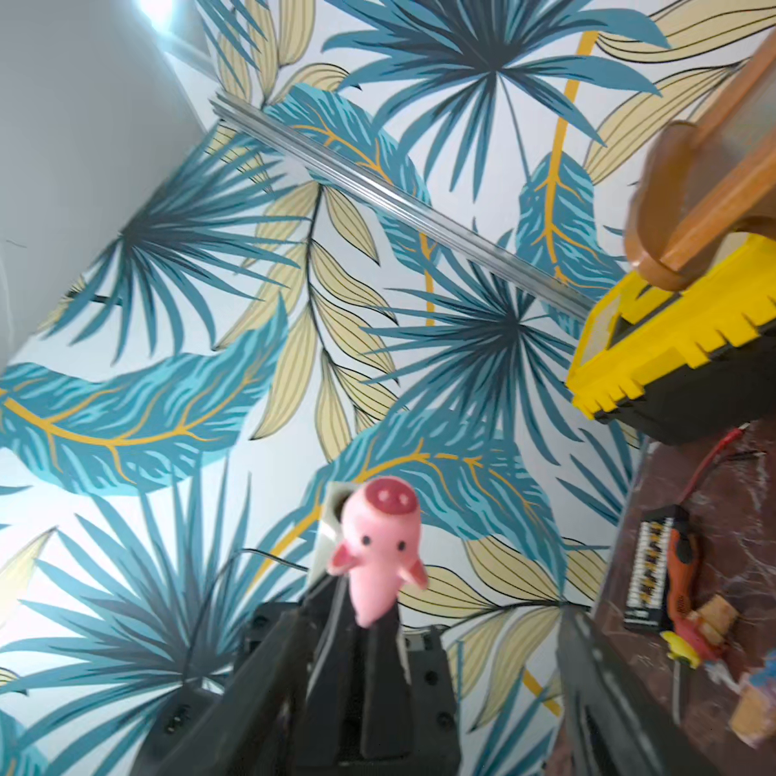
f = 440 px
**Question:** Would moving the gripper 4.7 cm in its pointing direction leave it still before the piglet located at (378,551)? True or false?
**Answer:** False.

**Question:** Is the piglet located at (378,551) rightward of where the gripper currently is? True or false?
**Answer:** False.

